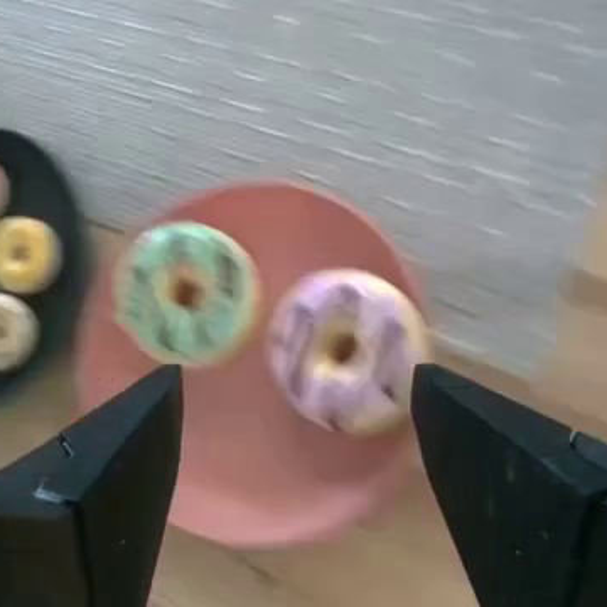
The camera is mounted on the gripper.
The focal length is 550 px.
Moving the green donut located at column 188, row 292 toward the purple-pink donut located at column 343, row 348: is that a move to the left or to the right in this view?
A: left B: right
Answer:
B: right
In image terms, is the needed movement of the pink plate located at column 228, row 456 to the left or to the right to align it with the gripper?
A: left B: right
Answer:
B: right
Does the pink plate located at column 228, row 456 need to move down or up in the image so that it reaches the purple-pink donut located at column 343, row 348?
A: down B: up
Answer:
B: up
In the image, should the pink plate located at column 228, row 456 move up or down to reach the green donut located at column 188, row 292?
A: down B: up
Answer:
B: up
